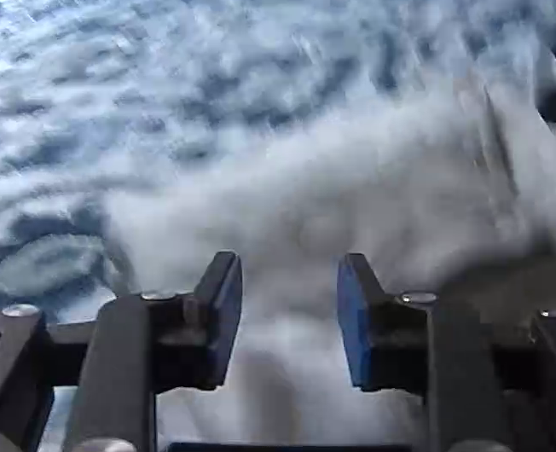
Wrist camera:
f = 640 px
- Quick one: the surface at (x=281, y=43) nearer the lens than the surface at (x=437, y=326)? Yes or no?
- No
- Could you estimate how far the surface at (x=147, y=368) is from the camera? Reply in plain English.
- Seen from the camera, the surface at (x=147, y=368) lies at a depth of 84mm.
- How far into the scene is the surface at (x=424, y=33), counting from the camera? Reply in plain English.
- From the lens, the surface at (x=424, y=33) is about 474mm away.
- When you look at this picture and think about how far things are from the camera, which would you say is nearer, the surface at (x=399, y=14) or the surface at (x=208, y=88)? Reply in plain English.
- The nearer to the camera, of the surface at (x=399, y=14) and the surface at (x=208, y=88), is the surface at (x=208, y=88).
